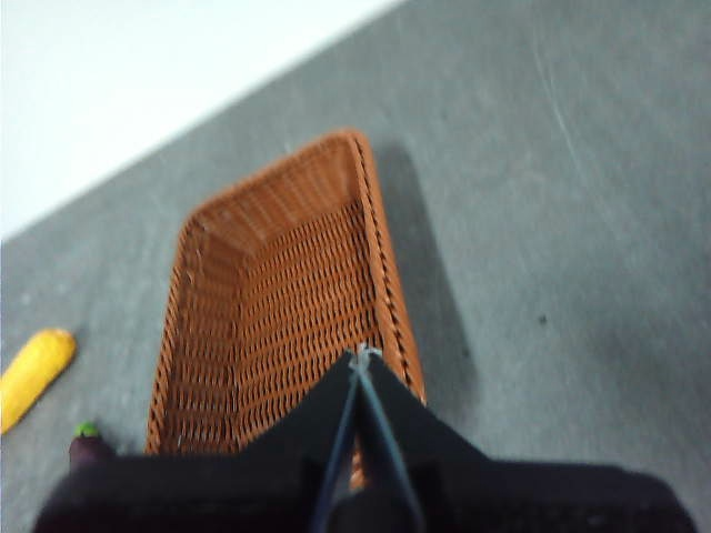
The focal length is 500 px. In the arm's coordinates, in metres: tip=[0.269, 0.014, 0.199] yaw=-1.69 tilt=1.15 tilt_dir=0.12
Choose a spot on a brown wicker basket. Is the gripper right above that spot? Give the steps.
Brown wicker basket: pixel (284, 280)
Where the gripper would land: (528, 525)
Offset right in the image ≈ -0.159 m
Offset up in the image ≈ 0.203 m
Image right, in the arm's axes = (cos(yaw), sin(yaw)) = (cos(-1.69), sin(-1.69)) = (-0.119, -0.993)
Image up, in the arm's axes = (-sin(yaw), cos(yaw)) = (0.993, -0.119)
Move = offset right * image right + offset up * image up = -0.159 * (-0.119, -0.993) + 0.203 * (0.993, -0.119) = (0.221, 0.134) m
New position = tip + move = (0.269, 0.014) + (0.221, 0.134) = (0.490, 0.148) m
Distance to move = sqrt(0.221^2 + 0.134^2) = 0.258 m
Lined up (within 0.02 m)? 0.258 >= 0.02, so no
